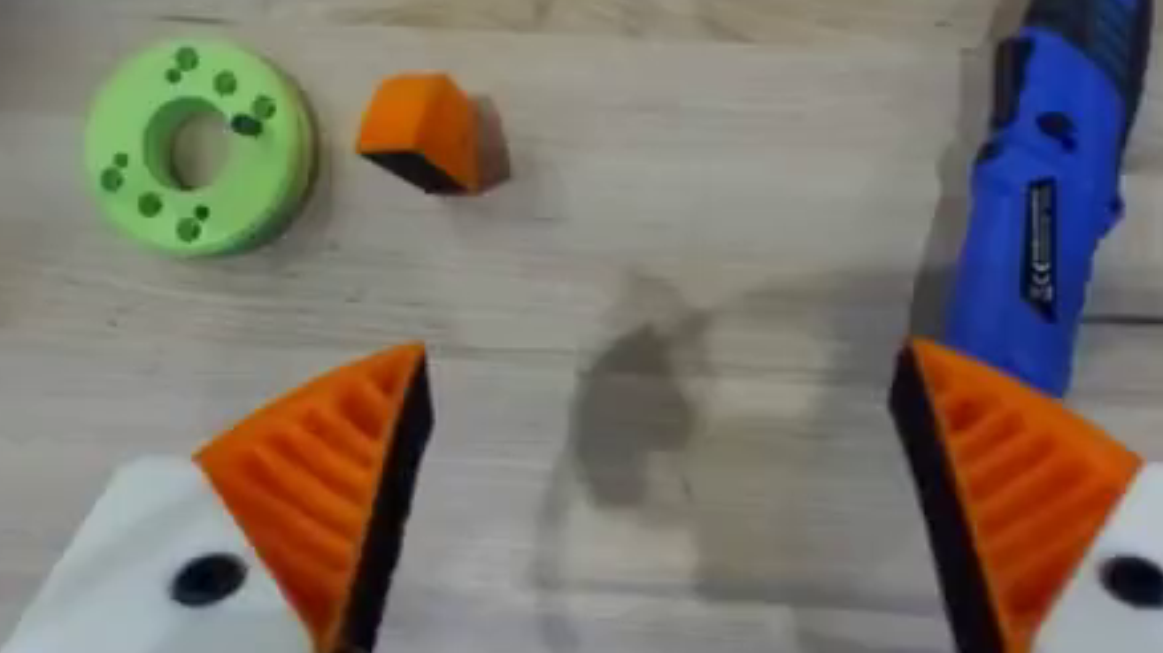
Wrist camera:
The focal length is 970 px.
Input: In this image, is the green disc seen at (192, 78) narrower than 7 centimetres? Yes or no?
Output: No.
